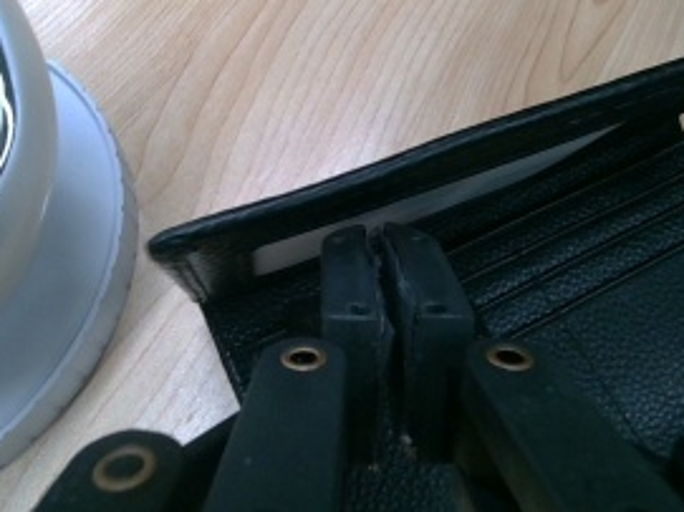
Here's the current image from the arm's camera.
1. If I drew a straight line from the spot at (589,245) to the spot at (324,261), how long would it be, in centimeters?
Approximately 11.6 centimeters.
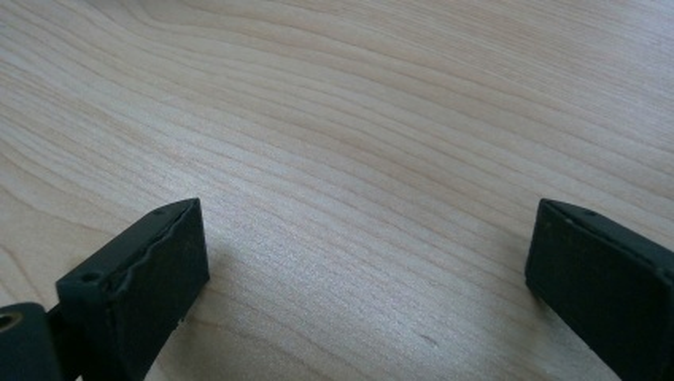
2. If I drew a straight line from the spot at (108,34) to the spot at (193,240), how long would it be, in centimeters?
Approximately 11.7 centimeters.
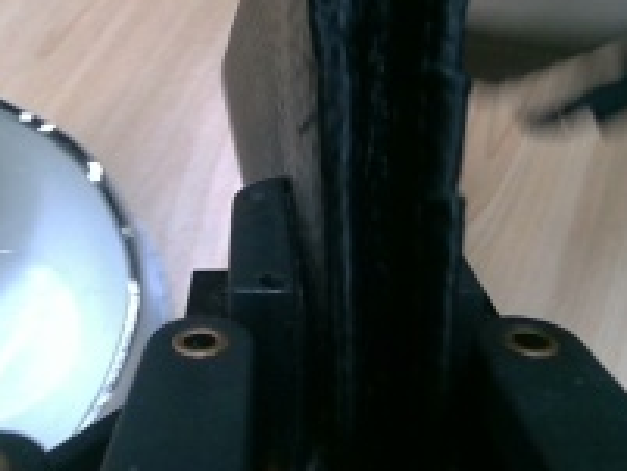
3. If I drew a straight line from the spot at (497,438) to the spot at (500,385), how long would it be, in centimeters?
Approximately 0.5 centimeters.
